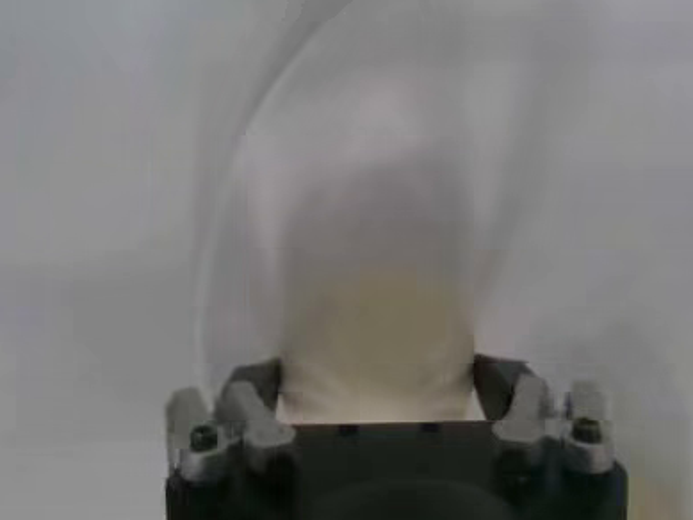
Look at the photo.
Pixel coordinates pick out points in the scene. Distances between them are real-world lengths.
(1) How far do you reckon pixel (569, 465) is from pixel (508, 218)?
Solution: 12.0 centimetres.
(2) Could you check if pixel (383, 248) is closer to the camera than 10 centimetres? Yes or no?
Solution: No.
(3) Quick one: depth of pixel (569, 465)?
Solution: 15.1 centimetres.
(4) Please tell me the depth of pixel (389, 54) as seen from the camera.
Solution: 23.1 centimetres.
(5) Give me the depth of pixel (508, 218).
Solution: 24.7 centimetres.
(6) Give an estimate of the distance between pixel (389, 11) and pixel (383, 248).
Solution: 9.4 centimetres.
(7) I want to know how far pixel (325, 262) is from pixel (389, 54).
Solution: 8.8 centimetres.
